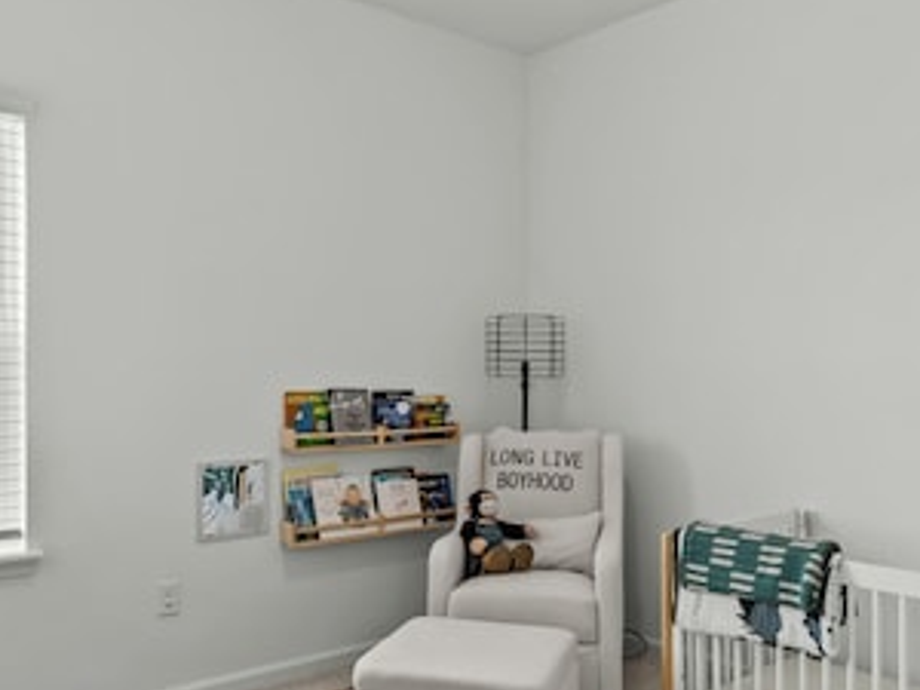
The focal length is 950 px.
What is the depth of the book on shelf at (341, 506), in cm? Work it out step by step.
Endpoints: (311, 506), (374, 506)
True size ≈ 24.1 cm
Apparent size = 374 − 311 = 63 px
Depth = focal length × true size ÷ apparent size = 950 × 24.1 ÷ 63 = 363.4 cm
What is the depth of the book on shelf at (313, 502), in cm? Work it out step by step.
Endpoints: (310, 465), (310, 536)
True size ≈ 26.5 cm
Apparent size = 536 − 465 = 71 px
Depth = focal length × true size ÷ apparent size = 950 × 26.5 ÷ 71 = 354.6 cm
